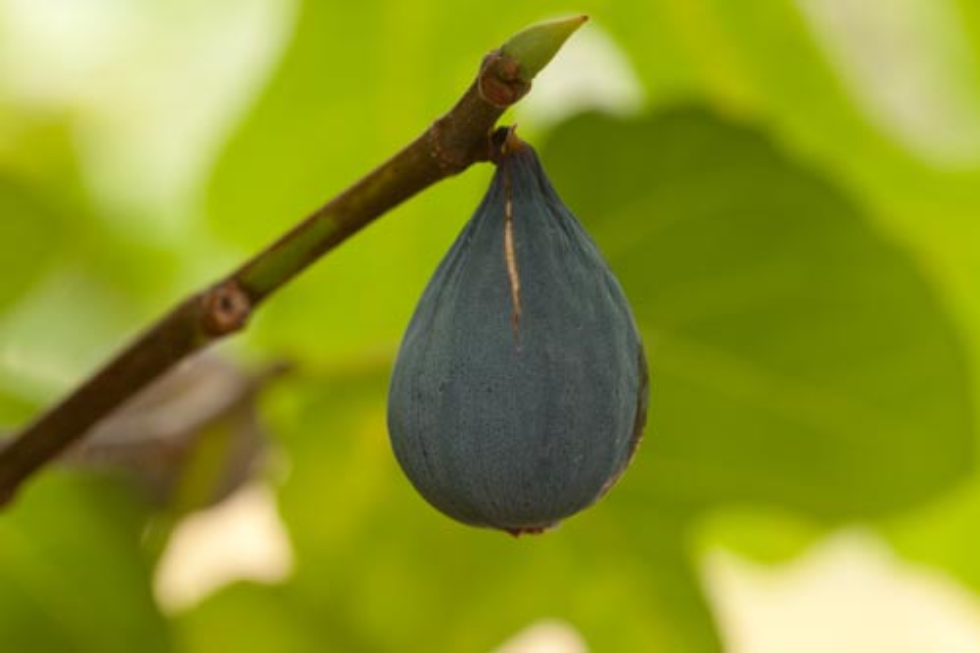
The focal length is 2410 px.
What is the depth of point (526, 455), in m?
0.347
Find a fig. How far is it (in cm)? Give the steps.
Location: (518, 365)
Endpoints: (506, 530), (530, 146)
Apparent size = √((530 − 506)² + (530 − 146)²) = 385 px
Real size ≈ 5.6 cm
Distance from the camera = focal length × real size / apparent size = 2410 × 5.6 / 385 = 35.1 cm
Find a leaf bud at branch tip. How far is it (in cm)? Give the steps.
Location: (522, 59)
Endpoints: (483, 97), (587, 16)
Apparent size = √((587 − 483)² + (97 − 16)²) = 132 px
Real size ≈ 1.8 cm
Distance from the camera = focal length × real size / apparent size = 2410 × 1.8 / 132 = 32.9 cm
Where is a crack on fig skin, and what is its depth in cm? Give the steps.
Location: (512, 255)
Endpoints: (504, 169), (516, 336)
Apparent size = √((516 − 504)² + (336 − 169)²) = 167 px
Real size ≈ 2.5 cm
Distance from the camera = focal length × real size / apparent size = 2410 × 2.5 / 167 = 36.1 cm
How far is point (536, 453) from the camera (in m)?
0.347
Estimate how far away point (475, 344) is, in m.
0.350
